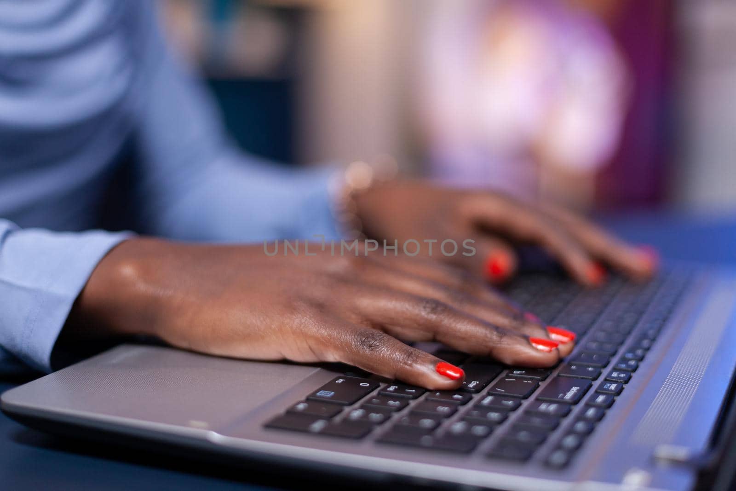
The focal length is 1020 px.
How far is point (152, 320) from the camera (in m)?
0.458
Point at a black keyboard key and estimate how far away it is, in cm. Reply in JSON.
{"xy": [430, 441], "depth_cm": 35.6}
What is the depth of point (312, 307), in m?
0.449
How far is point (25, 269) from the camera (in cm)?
46.3
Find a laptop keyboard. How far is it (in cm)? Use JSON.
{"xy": [503, 389], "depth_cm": 40.9}
